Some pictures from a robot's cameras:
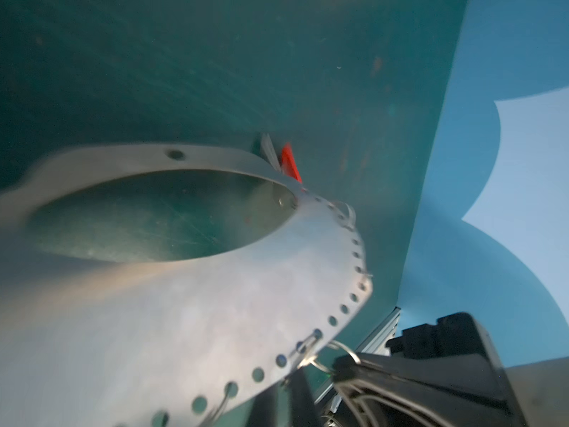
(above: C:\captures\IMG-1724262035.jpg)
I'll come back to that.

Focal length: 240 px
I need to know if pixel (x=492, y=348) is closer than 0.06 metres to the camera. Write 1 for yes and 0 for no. 0
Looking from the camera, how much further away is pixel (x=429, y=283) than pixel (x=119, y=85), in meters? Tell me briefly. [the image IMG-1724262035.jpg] Roughly 0.432 metres farther from the camera.
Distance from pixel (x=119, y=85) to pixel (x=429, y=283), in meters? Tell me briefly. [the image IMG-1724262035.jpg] Somewhere around 0.632 metres.
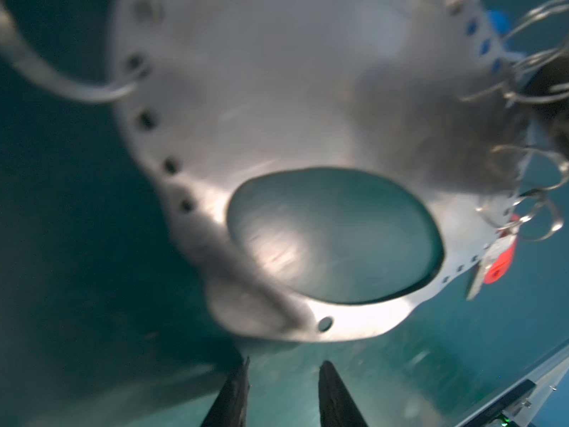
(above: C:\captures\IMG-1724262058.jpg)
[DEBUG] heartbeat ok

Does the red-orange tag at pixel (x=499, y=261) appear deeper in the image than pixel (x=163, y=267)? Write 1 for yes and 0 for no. 1
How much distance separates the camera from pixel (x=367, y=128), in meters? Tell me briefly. That's 0.079 metres.
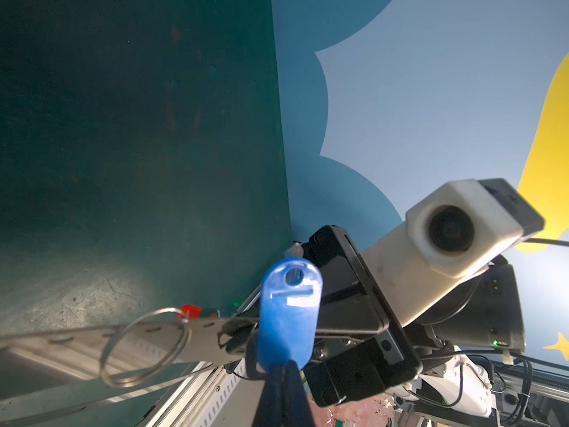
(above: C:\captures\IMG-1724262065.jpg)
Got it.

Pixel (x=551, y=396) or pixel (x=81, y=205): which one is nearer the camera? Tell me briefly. I'd say pixel (x=81, y=205).
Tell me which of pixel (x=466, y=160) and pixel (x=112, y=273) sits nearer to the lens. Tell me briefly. Going with pixel (x=112, y=273).
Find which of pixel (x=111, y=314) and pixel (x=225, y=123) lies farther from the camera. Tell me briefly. Pixel (x=225, y=123) lies farther out.
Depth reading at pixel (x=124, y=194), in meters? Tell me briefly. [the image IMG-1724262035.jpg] It's roughly 0.121 metres from the lens.
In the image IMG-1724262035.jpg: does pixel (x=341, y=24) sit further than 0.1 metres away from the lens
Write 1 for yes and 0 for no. 1
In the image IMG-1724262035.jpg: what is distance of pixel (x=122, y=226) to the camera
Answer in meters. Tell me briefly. 0.123 metres or so.
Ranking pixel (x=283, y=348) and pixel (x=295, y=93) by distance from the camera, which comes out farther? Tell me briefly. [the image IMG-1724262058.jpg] I think pixel (x=283, y=348).
